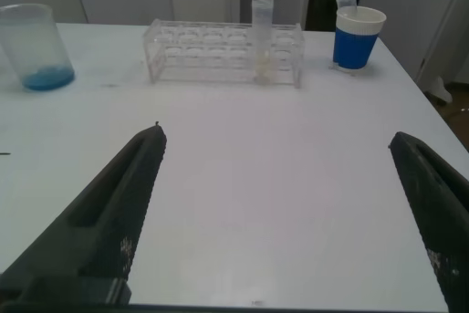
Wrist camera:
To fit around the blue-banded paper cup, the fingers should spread 6.4cm.
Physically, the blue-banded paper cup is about 10.5cm in length.
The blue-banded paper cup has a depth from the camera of 45.3cm.
